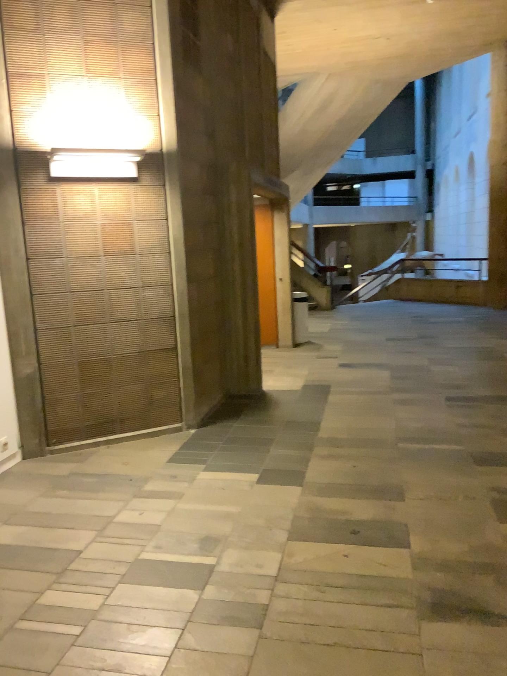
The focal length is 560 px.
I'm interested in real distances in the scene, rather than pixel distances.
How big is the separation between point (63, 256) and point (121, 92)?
1.26 metres

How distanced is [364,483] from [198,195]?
278 centimetres

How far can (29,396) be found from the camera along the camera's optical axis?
13.4 feet

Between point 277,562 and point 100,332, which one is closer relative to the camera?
point 277,562

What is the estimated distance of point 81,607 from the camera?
237 centimetres

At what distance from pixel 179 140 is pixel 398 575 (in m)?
3.52

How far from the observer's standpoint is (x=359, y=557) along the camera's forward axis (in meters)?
2.65

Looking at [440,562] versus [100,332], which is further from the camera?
[100,332]

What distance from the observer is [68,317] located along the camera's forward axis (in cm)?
415

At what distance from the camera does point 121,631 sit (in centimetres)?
221

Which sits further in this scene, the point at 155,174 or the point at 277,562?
the point at 155,174

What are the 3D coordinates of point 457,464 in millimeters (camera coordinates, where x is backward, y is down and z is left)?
(-3666, 874, -1332)

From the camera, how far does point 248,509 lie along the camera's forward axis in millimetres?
3176

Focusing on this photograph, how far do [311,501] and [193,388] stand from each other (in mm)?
1803

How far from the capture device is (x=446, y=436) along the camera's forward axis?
418 centimetres

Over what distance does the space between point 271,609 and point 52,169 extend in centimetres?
307

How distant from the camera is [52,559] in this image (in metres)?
2.75

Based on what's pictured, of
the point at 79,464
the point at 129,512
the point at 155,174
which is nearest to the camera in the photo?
the point at 129,512

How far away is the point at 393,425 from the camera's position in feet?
14.6

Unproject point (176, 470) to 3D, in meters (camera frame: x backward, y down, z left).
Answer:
(-3.77, 0.93, 0.51)

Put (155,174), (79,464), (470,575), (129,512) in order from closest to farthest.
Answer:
(470,575) < (129,512) < (79,464) < (155,174)

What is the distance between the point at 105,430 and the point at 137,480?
877 mm

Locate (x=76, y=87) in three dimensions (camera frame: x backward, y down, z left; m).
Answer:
(-3.96, -1.71, 1.24)
